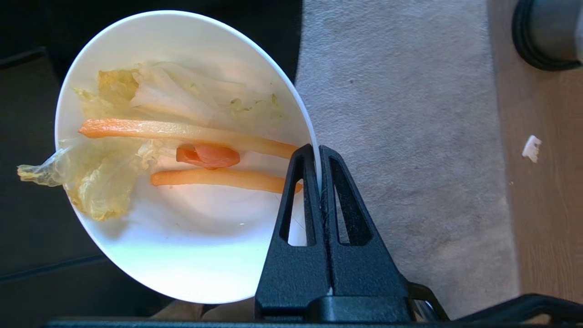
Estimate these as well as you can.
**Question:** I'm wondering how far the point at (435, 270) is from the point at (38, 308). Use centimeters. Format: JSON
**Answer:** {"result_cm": 86.8}

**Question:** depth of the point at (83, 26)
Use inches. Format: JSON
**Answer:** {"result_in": 12.0}

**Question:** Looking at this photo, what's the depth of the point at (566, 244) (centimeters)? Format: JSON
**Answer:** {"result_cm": 75.9}

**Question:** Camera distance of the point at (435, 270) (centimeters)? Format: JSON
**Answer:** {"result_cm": 82.0}

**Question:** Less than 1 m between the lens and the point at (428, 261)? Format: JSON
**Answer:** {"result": true}

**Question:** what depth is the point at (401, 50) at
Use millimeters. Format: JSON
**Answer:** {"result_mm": 684}

